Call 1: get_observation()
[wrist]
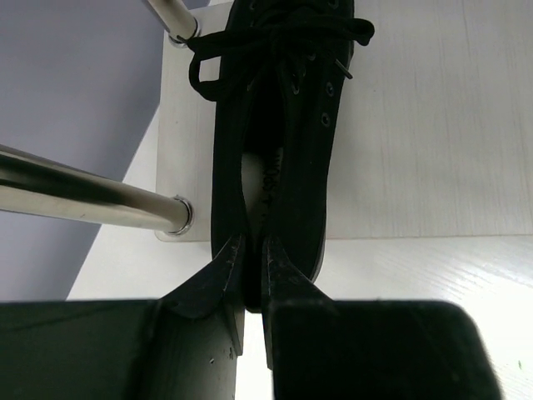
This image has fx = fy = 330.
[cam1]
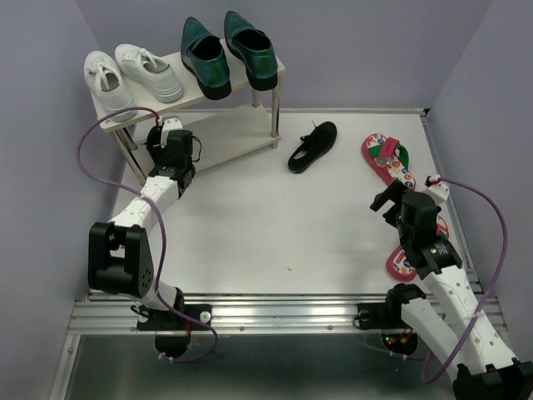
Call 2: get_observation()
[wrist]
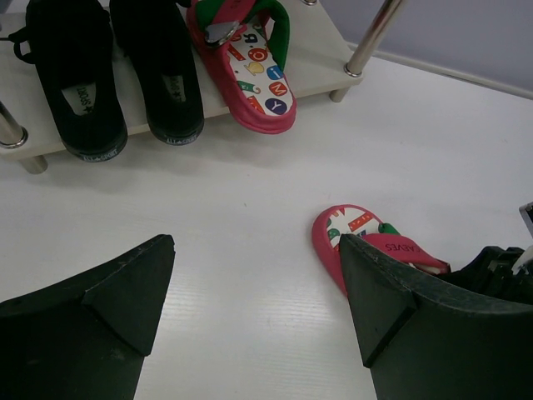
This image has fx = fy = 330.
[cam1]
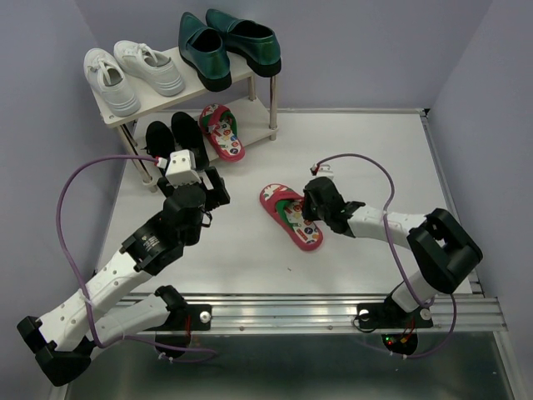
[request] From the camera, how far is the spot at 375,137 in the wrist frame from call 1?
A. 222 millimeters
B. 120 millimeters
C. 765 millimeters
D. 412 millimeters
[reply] A
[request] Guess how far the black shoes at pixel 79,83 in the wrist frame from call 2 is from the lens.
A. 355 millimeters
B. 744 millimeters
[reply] A
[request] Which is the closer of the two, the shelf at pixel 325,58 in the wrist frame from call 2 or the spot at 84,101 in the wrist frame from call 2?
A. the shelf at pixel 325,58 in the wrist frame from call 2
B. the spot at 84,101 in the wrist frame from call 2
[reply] B
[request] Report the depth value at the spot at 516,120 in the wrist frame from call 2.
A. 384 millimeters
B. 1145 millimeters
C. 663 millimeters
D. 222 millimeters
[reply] C
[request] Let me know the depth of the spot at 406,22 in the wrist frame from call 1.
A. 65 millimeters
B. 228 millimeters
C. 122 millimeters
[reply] B
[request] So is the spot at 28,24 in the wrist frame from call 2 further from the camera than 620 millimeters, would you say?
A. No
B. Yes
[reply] A
